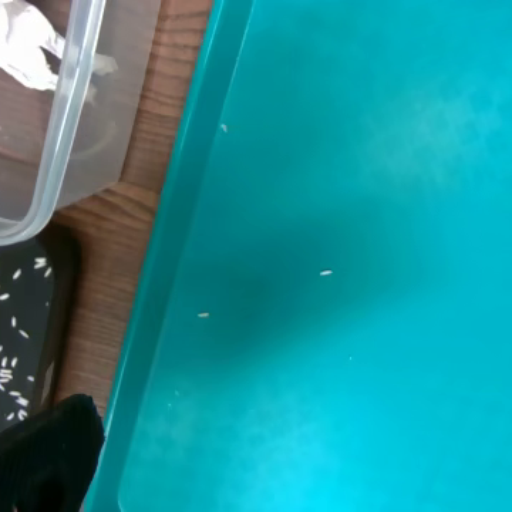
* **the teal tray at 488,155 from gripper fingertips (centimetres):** 20.3
